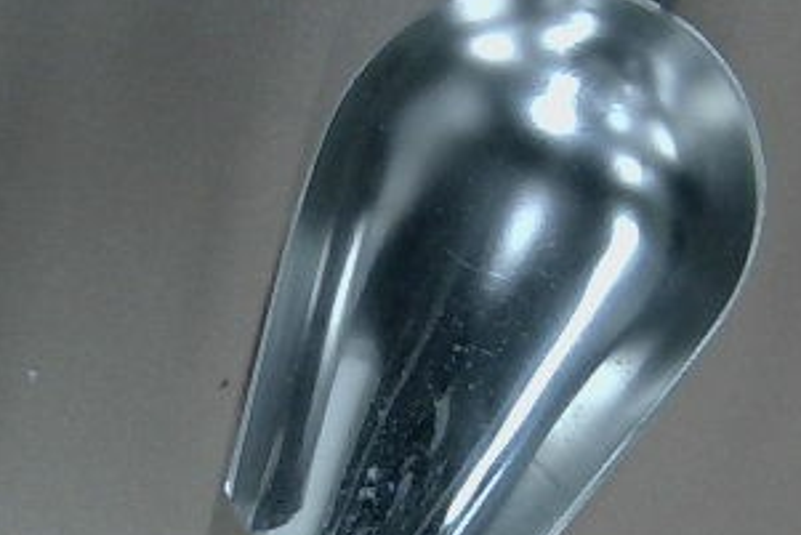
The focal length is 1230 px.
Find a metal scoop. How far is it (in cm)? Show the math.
Pixel: (522, 240)
Edges: (349, 93), (753, 244)
Size in pixels = sqrt((753 - 349)**2 + (244 - 93)**2) = 431 px
Actual size ~ 9.3 cm
Depth = focal length * actual size / size in pixels = 1230 * 9.3 / 431 = 26.5 cm
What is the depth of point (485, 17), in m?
0.256
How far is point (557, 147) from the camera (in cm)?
26.9
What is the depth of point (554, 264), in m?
0.275
